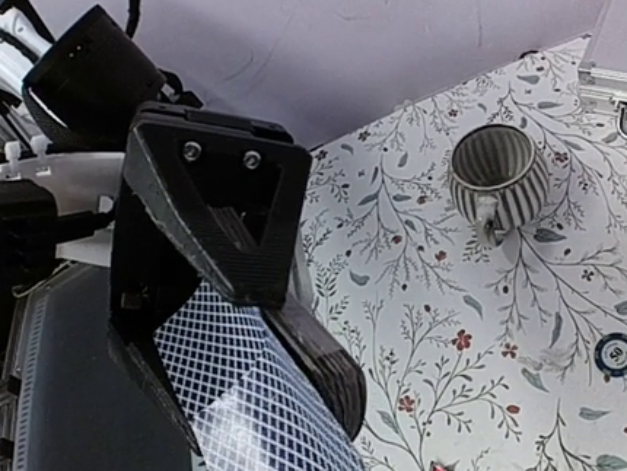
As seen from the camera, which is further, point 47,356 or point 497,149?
point 47,356

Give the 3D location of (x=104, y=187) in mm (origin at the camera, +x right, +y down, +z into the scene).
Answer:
(-86, -20, 192)

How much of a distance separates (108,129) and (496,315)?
35.6 centimetres

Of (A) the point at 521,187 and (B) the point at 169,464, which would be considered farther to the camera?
(B) the point at 169,464

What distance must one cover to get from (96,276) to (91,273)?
0.073ft

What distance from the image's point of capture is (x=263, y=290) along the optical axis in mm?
121

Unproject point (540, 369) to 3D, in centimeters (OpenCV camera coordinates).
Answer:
(19.1, 11.4, 38.0)

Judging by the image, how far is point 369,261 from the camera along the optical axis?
0.533 m

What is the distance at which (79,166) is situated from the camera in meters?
0.185

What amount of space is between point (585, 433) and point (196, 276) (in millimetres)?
325

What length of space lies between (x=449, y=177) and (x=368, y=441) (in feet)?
0.840

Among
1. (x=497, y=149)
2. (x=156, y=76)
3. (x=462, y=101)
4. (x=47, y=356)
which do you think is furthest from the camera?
(x=47, y=356)

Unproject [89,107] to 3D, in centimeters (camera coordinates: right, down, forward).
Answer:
(-11.2, -6.4, 22.5)

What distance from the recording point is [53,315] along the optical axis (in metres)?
0.775

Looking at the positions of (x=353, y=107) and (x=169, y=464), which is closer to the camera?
(x=169, y=464)

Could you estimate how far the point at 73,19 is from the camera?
21.99 inches

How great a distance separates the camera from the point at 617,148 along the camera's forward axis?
466 millimetres

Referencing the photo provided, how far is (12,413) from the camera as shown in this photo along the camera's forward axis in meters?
0.689

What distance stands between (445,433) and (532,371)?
93mm

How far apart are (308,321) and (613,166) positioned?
470 mm

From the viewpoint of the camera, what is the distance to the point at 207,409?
0.462 feet

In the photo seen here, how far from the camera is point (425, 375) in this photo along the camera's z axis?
0.428 metres

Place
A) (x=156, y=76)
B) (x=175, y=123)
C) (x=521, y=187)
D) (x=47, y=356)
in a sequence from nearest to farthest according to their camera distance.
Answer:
(x=175, y=123), (x=156, y=76), (x=521, y=187), (x=47, y=356)
